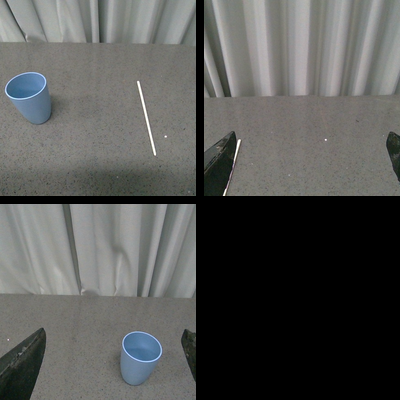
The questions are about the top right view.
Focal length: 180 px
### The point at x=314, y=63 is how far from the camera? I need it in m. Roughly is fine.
Looks like 0.70m.

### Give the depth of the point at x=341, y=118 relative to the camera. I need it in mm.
It's roughly 588mm from the lens.

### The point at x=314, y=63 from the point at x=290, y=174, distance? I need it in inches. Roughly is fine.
~17in

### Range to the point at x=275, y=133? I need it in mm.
Approximately 519mm.

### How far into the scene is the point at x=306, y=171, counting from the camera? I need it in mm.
414mm from the camera.

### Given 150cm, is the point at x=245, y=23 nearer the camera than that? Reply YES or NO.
YES.

